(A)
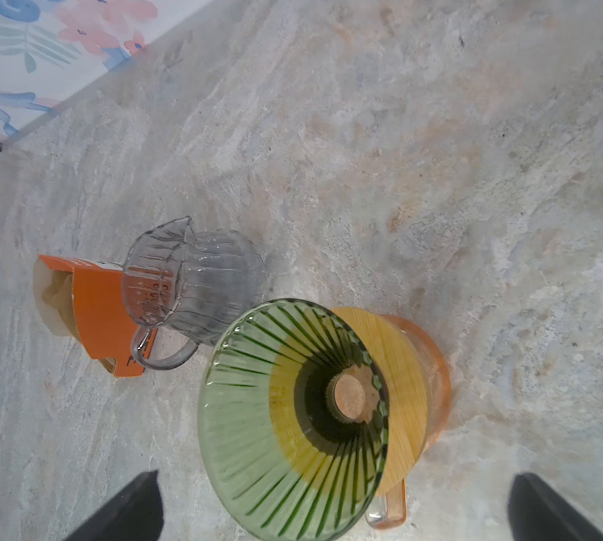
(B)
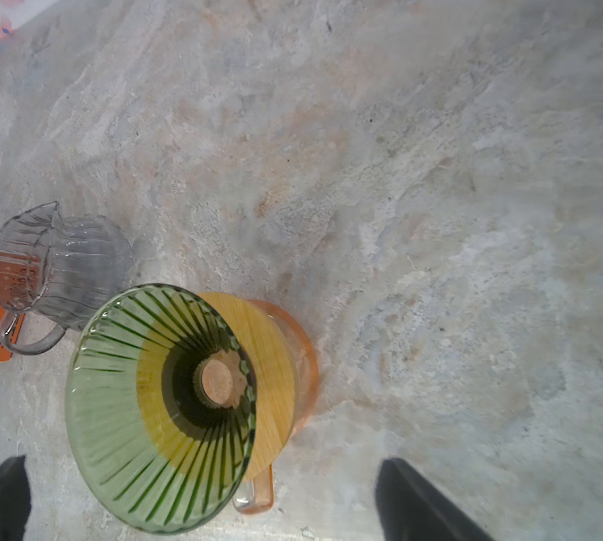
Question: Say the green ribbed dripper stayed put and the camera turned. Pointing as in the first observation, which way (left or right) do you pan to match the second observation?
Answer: Right.

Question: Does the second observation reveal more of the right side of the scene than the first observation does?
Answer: Yes.

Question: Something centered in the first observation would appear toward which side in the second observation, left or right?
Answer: Left.

